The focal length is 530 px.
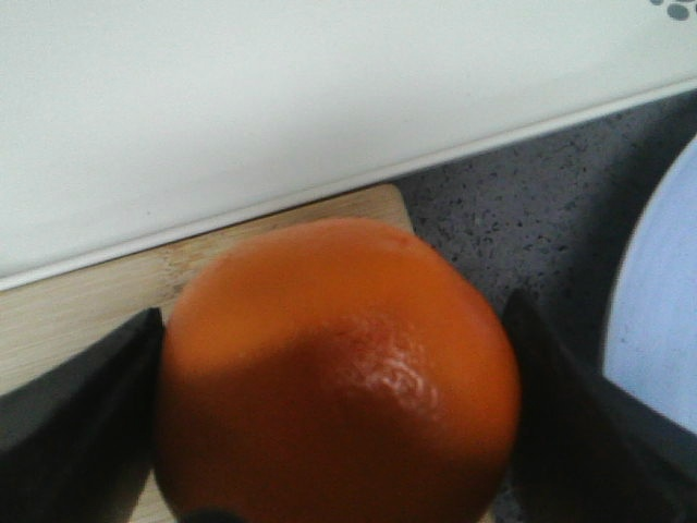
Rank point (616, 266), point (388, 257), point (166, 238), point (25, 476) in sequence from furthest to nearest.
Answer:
point (616, 266) → point (166, 238) → point (388, 257) → point (25, 476)

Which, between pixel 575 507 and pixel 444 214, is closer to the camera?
pixel 575 507

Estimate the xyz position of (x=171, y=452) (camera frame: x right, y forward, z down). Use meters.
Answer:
(-0.029, 0.088, 0.035)

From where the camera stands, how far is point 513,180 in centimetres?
17.6

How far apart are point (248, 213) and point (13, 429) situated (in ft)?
0.31

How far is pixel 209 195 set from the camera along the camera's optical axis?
0.548 ft

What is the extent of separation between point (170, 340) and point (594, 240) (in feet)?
0.45

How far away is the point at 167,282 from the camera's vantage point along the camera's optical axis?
0.491 feet

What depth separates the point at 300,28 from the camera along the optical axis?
18.3cm

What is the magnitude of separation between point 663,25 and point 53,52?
20.7 cm

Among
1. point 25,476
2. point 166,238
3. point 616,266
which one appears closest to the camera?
point 25,476

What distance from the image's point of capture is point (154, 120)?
17.5 cm

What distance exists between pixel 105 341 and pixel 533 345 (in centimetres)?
7.6

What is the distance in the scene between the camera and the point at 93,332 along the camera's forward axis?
0.15 metres

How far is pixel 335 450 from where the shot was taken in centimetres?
7.9

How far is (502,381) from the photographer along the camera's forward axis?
9.1 cm

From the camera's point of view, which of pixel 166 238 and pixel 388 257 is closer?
pixel 388 257

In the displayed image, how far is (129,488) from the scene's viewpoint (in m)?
0.09

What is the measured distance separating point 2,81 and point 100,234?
65mm

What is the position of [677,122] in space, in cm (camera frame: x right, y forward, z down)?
(11.1, 18.1, -3.9)

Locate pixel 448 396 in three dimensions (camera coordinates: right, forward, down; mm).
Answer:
(15, 82, 24)

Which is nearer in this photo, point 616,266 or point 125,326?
point 125,326

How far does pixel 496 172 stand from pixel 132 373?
12.9 centimetres
